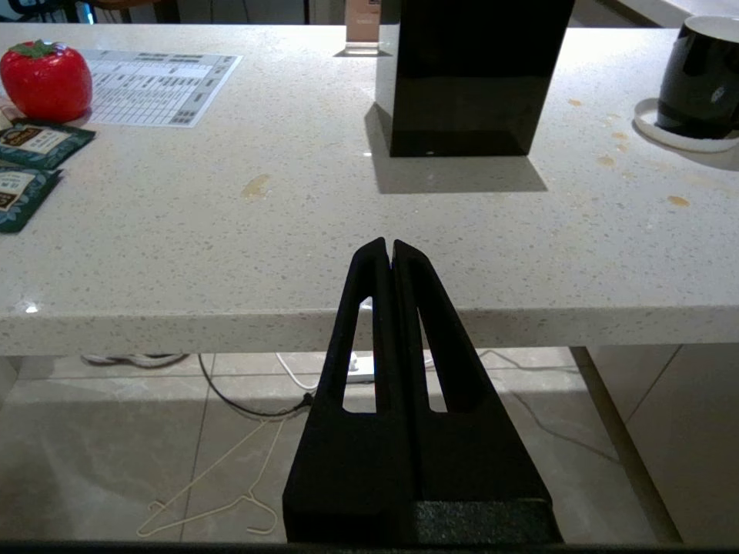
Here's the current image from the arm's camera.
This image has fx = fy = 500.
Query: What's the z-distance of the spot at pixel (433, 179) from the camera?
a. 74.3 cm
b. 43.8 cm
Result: b
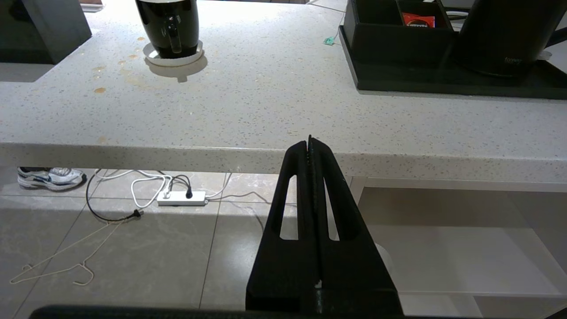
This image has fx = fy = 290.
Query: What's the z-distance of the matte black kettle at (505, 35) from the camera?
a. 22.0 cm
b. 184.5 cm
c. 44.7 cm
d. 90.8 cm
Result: c
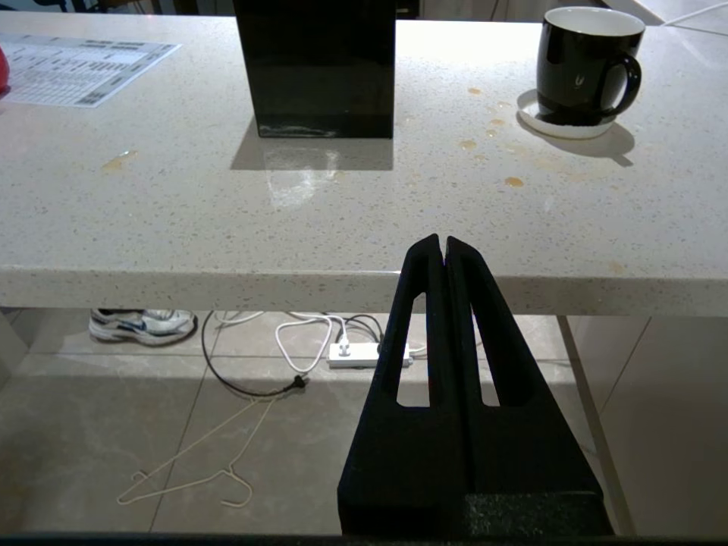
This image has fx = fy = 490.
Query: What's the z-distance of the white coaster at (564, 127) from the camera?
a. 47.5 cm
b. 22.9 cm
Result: a
